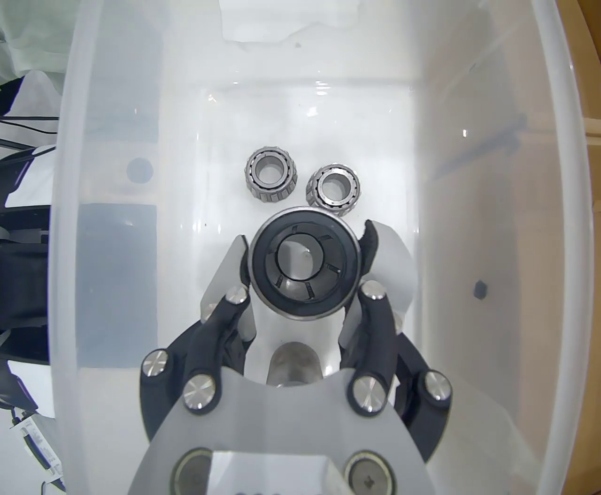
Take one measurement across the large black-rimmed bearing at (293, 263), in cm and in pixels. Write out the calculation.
Physical span: about 5.2 cm
Endpoints: (249, 263), (360, 263)
Apparent span = 360 - 249 = 111 px
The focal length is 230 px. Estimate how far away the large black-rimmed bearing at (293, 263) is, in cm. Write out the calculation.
Depth = focal length * physical span / apparent span = 230 * 5.2 / 111 = 10.8 cm
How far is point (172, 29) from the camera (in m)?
0.124
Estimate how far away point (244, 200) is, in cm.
17.0
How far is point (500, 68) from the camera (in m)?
0.097
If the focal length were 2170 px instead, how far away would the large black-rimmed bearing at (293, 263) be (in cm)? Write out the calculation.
Depth = focal length * physical span / apparent span = 2170 * 5.2 / 111 = 101.7 cm
